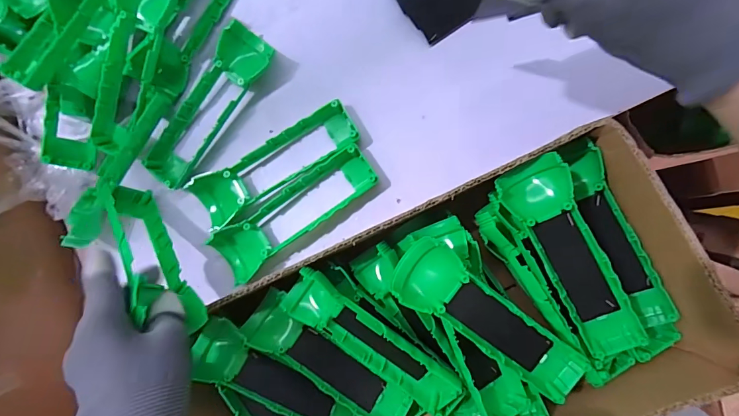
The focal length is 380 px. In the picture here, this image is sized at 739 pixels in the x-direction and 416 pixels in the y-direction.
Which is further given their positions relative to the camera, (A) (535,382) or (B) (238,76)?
(B) (238,76)

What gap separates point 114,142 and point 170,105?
62mm

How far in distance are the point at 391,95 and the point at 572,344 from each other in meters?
0.26

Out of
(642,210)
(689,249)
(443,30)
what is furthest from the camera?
(443,30)

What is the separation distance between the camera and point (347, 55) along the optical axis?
1.132 feet

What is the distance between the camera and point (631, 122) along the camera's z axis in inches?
15.77

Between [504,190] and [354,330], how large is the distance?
178 millimetres

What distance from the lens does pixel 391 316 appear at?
1.108 feet

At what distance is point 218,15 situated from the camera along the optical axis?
1.178ft

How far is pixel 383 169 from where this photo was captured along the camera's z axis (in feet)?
1.13

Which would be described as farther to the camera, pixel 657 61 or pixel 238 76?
pixel 238 76

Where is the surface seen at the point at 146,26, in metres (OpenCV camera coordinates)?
(-0.194, -0.157, 0.325)

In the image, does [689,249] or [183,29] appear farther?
[183,29]

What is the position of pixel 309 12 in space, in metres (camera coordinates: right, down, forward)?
(-0.056, -0.182, 0.350)

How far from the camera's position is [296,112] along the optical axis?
1.166 ft

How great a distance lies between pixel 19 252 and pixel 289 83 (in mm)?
311

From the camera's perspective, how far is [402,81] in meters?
0.34

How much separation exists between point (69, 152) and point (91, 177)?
1.18 inches

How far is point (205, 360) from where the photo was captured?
34.0cm

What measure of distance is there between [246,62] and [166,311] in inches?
9.06

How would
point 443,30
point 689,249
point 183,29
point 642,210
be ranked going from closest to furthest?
point 689,249, point 642,210, point 443,30, point 183,29

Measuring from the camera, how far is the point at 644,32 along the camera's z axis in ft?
0.56

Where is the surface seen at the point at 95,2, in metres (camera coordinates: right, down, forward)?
(-0.237, -0.178, 0.325)
